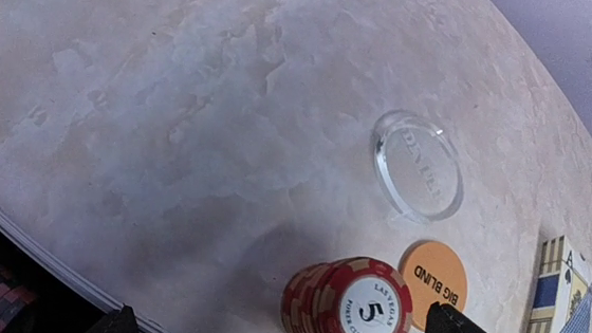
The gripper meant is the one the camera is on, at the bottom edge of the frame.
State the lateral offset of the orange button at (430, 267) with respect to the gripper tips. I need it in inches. Right by 3.1 in
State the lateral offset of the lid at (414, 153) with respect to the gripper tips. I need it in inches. Right by 3.1 in
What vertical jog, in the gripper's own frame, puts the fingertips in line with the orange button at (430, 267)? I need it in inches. Down by 1.9 in
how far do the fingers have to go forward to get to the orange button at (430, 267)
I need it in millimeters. About 68 mm
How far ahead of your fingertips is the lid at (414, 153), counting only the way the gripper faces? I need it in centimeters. About 11.6 cm
